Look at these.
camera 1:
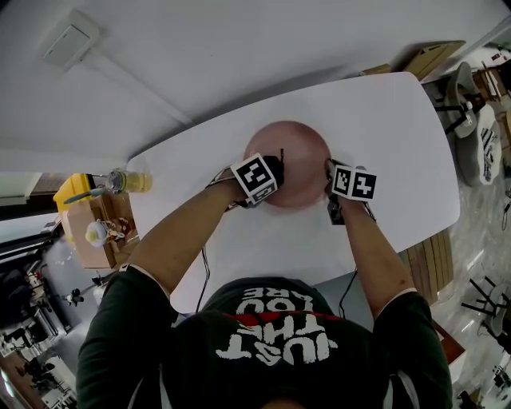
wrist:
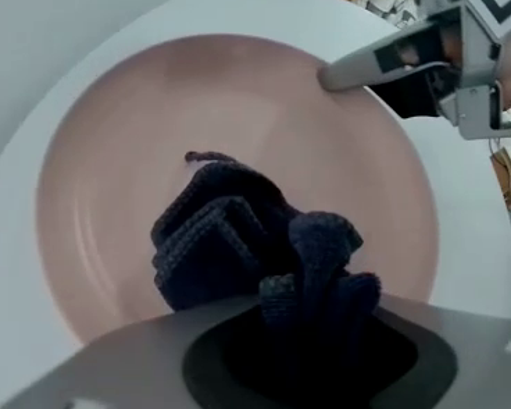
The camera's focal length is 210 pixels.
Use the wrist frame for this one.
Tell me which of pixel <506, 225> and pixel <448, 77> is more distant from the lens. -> pixel <506, 225>
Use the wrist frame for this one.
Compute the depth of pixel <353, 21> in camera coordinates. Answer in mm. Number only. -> 345
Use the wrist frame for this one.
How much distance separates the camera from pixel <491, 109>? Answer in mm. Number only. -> 93
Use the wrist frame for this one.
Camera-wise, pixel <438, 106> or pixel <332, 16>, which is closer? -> pixel <438, 106>
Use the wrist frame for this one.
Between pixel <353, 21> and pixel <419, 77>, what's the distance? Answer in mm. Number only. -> 396
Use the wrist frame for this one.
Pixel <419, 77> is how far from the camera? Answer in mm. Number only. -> 122
